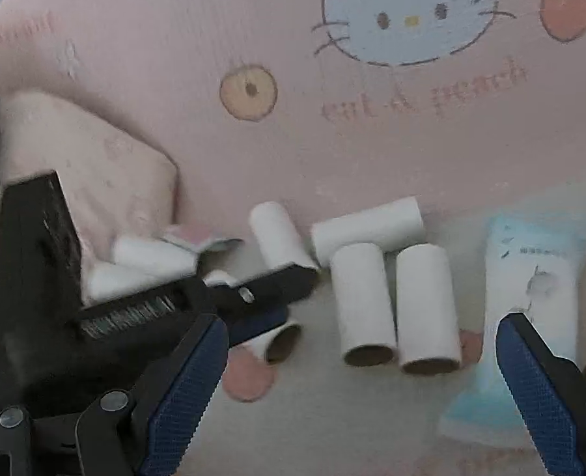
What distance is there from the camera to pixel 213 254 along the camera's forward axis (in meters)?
0.461

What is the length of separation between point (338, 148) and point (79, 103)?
0.387 meters

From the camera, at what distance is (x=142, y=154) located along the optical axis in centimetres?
48.7

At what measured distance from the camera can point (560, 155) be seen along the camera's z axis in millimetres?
344

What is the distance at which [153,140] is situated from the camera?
499mm

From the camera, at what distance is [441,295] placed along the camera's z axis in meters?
0.284

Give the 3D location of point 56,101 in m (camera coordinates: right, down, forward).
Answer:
(-0.336, -0.176, 0.462)

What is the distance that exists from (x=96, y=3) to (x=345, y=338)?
48.6 cm

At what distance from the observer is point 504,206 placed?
35.1 centimetres

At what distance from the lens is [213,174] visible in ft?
1.588

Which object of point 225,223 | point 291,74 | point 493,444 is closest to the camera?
point 493,444

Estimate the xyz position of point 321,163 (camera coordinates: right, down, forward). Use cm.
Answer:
(3.1, -8.1, 42.8)

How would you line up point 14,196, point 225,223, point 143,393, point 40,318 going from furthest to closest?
1. point 225,223
2. point 14,196
3. point 40,318
4. point 143,393

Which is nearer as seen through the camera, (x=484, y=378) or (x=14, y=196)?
(x=14, y=196)

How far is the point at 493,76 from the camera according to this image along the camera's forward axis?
0.349 m

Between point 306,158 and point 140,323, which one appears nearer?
point 140,323

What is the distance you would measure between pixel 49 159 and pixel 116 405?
0.469 meters

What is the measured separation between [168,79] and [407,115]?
28.6 cm

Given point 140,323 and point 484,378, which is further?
point 484,378

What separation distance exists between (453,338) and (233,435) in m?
0.197

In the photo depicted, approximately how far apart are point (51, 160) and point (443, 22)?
1.590ft

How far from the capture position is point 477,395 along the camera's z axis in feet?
0.722

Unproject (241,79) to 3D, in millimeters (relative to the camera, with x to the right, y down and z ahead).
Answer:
(-62, -173, 418)
